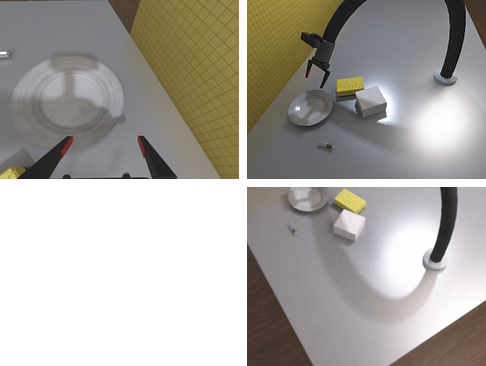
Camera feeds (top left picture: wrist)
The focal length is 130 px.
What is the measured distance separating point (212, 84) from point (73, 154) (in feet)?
1.055

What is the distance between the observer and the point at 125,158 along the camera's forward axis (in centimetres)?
19.3

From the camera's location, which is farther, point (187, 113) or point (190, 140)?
point (187, 113)

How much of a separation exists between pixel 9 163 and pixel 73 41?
0.232 meters

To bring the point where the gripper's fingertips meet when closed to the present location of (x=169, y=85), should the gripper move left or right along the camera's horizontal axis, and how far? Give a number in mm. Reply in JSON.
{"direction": "right", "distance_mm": 178}

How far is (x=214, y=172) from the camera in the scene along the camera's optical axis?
20.9 cm

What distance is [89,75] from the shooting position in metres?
0.243

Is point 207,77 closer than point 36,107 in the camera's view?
No

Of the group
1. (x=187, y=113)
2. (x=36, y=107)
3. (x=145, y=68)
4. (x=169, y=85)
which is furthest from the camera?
(x=169, y=85)

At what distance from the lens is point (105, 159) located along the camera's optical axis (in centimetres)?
18.8

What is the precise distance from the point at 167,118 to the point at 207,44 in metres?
0.195

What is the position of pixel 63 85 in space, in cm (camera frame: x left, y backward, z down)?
(9.5, -22.7, -0.8)

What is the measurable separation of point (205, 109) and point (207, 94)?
0.040m

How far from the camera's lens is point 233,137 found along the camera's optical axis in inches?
11.72

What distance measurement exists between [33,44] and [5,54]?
51 mm

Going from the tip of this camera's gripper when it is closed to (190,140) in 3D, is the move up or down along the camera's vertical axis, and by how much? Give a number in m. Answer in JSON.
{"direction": "down", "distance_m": 0.031}

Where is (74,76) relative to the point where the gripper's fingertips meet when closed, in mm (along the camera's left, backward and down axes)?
(65, -88, -79)

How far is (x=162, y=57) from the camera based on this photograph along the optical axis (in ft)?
1.418

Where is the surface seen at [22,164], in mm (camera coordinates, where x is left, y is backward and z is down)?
(120, -166, 94)

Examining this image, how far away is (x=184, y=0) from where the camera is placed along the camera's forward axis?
0.317m

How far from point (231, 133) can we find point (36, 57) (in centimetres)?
43.8

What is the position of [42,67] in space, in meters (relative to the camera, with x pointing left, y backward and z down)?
(0.128, -0.221, -0.036)

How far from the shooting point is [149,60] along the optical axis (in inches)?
19.51

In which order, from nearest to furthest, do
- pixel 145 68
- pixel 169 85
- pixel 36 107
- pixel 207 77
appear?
pixel 36 107 < pixel 145 68 < pixel 207 77 < pixel 169 85

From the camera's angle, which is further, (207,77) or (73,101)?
(207,77)

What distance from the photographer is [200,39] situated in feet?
1.010

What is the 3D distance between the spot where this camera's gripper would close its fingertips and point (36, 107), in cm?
11.9
